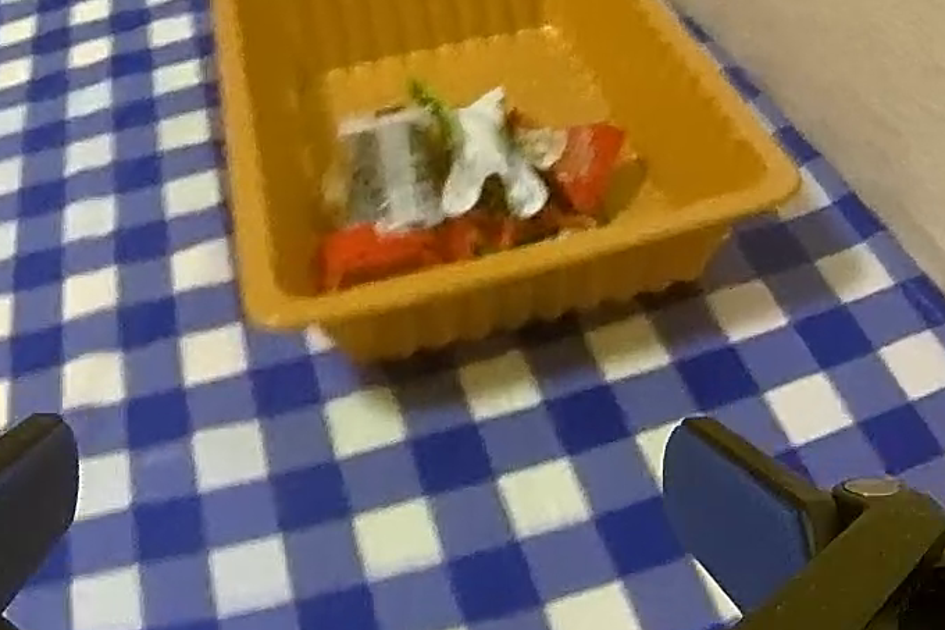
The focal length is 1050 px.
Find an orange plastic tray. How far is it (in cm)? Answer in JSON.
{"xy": [708, 79], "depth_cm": 43.0}
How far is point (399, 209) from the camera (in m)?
0.46
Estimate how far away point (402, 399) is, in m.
0.41
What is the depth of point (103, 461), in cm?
40.2
